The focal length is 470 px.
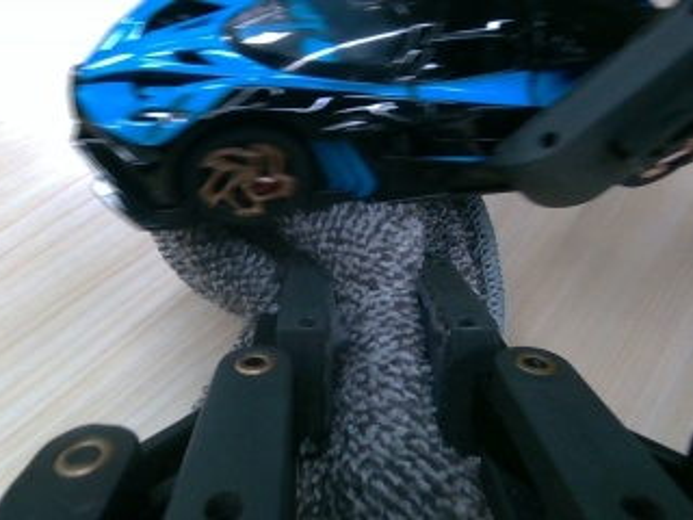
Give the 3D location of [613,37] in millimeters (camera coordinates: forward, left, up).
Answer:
(94, -52, 44)

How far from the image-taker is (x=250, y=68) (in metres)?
0.087

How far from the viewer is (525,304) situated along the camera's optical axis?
7.22 inches

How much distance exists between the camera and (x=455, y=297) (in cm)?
8.5

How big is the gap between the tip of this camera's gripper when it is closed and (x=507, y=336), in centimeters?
8.5

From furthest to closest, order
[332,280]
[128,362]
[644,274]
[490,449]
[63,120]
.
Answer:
[63,120] → [644,274] → [128,362] → [332,280] → [490,449]

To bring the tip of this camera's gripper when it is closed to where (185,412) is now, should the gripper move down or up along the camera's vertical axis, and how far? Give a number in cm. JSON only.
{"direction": "down", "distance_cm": 4.3}

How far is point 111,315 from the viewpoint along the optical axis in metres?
0.168

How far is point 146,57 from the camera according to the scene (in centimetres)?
9.0

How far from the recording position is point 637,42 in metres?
0.078

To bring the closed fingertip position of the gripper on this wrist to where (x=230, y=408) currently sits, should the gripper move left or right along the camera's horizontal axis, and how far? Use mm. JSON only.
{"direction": "left", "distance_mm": 18}

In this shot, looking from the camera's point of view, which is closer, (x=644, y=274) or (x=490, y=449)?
(x=490, y=449)

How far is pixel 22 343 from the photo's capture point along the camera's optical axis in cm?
16.0

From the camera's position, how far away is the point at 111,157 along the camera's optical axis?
8.4 centimetres

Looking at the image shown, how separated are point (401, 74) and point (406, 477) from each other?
69 mm

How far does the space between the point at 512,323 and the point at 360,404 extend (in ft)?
0.378

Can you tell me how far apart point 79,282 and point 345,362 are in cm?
13.6

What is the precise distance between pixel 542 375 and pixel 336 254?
0.044m

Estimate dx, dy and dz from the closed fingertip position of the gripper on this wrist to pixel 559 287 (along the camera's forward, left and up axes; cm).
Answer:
(7.5, -8.0, -0.3)

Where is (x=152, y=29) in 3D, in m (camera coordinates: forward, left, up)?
(0.096, 0.041, 0.048)

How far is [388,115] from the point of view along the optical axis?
0.277 ft

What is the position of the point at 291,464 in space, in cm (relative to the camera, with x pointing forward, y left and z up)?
(5.2, 0.6, -2.3)

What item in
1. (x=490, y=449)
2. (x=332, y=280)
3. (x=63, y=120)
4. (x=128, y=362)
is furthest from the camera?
(x=63, y=120)

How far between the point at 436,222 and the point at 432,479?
2.18 inches

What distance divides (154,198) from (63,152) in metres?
0.157

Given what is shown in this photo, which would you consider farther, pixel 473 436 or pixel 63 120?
pixel 63 120

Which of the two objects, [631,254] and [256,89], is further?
[631,254]
